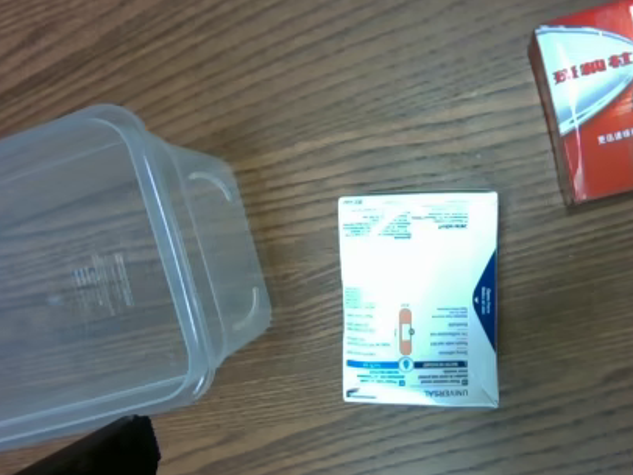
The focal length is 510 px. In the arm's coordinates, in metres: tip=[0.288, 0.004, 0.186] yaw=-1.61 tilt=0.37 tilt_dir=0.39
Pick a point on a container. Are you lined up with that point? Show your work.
Container: at (80, 287)
Going straight down, the gripper lands at: (444, 299)
Gap right in the picture ≈ -0.242 m
Gap up in the picture ≈ -0.006 m, after correcting for the viewing angle (in raw pixels, the point is above the landing spot)
Picture right, in the arm's axes = (cos(yaw), sin(yaw)) = (cos(-1.61), sin(-1.61)) = (-0.039, -0.999)
Picture up, in the arm's axes = (-sin(yaw), cos(yaw)) = (0.999, -0.039)
Move = gap right × picture right + gap up × picture up = -0.242 × (-0.039, -0.999) + (-0.006) × (0.999, -0.039) = (0.003, 0.242) m
Target = tip + move = (0.288, 0.004) + (0.003, 0.242) = (0.291, 0.246) m
Length of the move = √(0.003² + 0.242²) = 0.242 m
Lined up (within 0.02 m)? 0.242 ≥ 0.02, so no
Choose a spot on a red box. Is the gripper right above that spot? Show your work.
Red box: at (618, 56)
Going straight down, the gripper lands at: (444, 299)
Gap right in the picture ≈ 0.080 m
Gap up in the picture ≈ 0.116 m
Picture right, in the arm's axes = (cos(yaw), sin(yaw)) = (cos(-1.61), sin(-1.61)) = (-0.039, -0.999)
Picture up, in the arm's axes = (-sin(yaw), cos(yaw)) = (0.999, -0.039)
Move = gap right × picture right + gap up × picture up = 0.080 × (-0.039, -0.999) + 0.116 × (0.999, -0.039) = (0.113, -0.084) m
Target = tip + move = (0.288, 0.004) + (0.113, -0.084) = (0.401, -0.080) m
Length of the move = √(0.113² + (-0.084)²) = 0.141 m
Lined up (within 0.02 m)? 0.141 ≥ 0.02, so no
